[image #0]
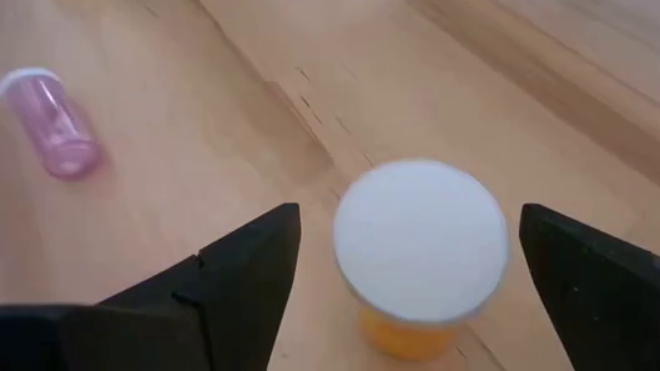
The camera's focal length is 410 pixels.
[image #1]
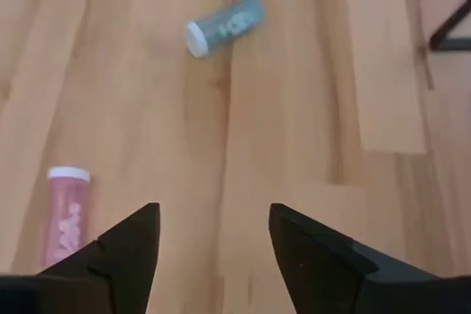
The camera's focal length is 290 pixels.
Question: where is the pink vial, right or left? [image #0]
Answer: left

